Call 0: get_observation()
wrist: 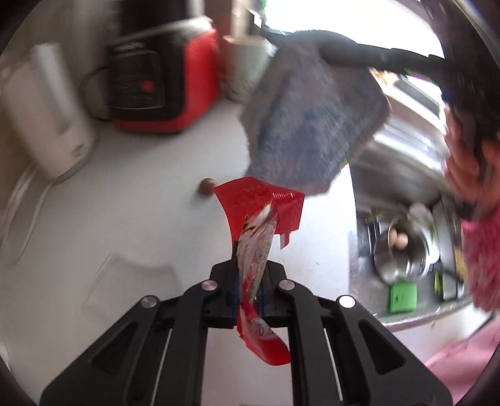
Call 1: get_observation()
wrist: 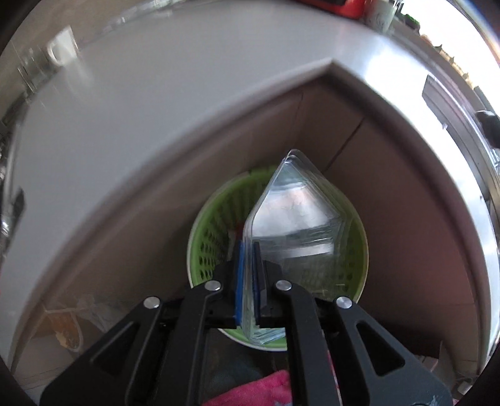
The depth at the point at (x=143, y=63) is 15 centimetres.
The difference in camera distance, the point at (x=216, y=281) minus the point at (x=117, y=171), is -3 centimetres.
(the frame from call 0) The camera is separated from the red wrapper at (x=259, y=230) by 10 centimetres.
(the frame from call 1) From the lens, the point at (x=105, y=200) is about 10 centimetres away.
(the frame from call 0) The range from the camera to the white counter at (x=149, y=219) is 22 centimetres.
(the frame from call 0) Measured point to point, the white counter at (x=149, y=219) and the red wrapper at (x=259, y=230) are 18 centimetres apart.
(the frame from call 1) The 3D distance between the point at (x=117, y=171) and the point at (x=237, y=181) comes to 18 centimetres.
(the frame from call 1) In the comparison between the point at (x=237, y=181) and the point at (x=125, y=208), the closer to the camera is the point at (x=125, y=208).
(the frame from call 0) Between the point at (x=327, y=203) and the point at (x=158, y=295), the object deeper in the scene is the point at (x=327, y=203).
